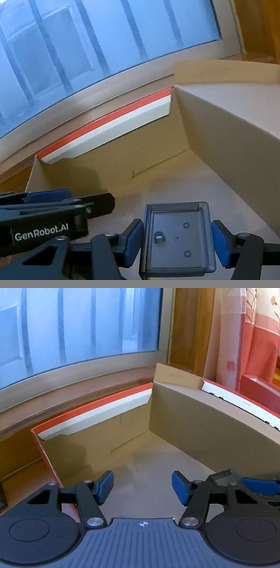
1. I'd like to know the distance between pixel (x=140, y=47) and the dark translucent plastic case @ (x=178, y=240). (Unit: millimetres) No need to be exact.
469 mm
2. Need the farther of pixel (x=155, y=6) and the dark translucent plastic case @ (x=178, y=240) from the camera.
pixel (x=155, y=6)
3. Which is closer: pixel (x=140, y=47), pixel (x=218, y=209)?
pixel (x=218, y=209)
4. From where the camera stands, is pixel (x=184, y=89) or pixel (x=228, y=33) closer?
pixel (x=184, y=89)
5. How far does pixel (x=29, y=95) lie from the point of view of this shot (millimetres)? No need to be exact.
489 mm
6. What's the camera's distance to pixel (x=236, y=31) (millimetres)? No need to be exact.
488 mm
